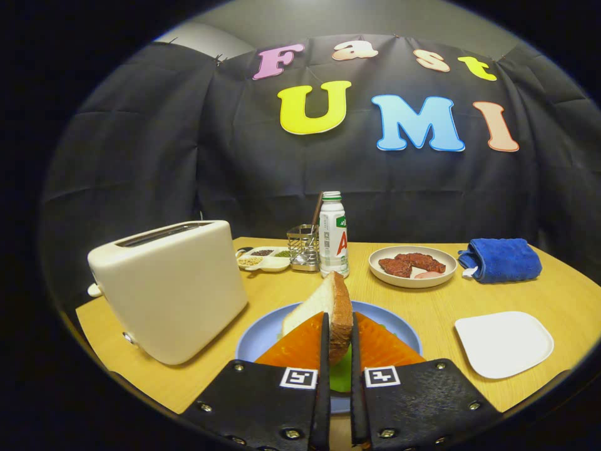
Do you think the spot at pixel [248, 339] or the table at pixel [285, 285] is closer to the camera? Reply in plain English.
The spot at pixel [248, 339] sits closer.
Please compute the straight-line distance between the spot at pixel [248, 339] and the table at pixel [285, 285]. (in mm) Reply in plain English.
Looks like 183 mm.
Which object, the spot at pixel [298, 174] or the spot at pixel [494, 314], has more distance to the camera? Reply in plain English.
The spot at pixel [298, 174].
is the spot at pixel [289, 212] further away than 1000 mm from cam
no
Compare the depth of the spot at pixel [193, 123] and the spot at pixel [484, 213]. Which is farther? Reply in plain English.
The spot at pixel [193, 123], by depth.
